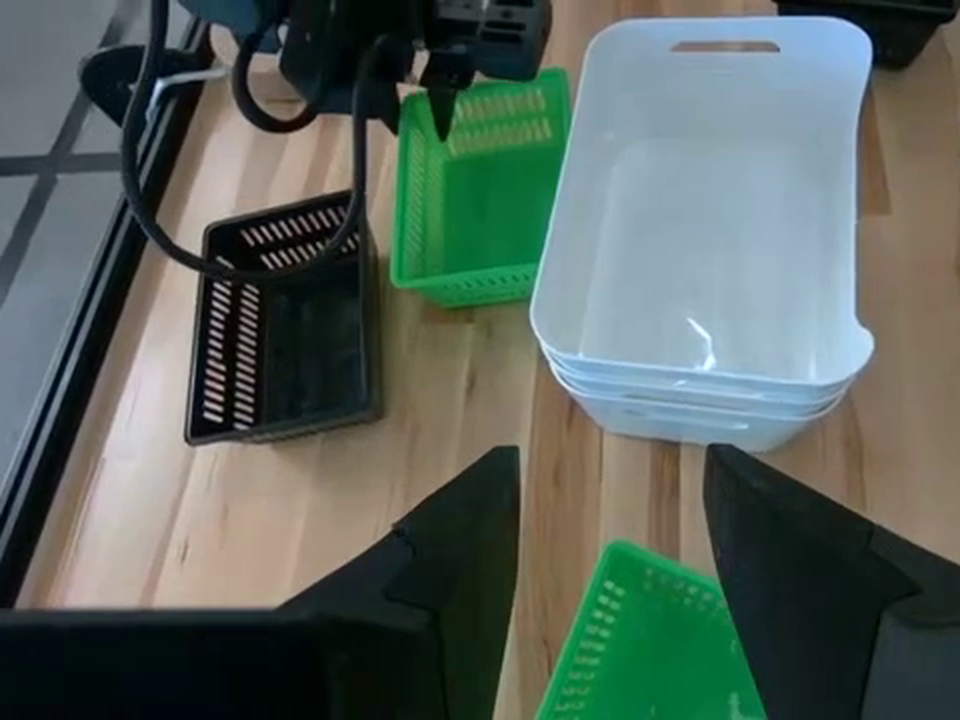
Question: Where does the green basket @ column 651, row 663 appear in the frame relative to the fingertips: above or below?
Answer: Below.

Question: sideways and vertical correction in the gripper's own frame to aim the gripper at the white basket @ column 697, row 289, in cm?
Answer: Right by 7.1 cm and down by 3.5 cm.

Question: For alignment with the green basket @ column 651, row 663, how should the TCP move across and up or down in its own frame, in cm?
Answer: Right by 3.4 cm and down by 19.4 cm.

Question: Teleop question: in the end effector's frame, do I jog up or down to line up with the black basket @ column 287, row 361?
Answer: Down.

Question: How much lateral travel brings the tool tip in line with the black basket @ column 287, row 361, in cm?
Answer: Left by 19.4 cm.

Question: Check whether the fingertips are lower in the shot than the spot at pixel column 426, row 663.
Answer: No.

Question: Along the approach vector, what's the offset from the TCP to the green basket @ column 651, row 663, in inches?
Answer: 6.1 in.

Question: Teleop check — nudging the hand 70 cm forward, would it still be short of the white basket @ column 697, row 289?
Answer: No.

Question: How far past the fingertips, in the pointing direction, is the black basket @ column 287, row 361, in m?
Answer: 0.310 m.

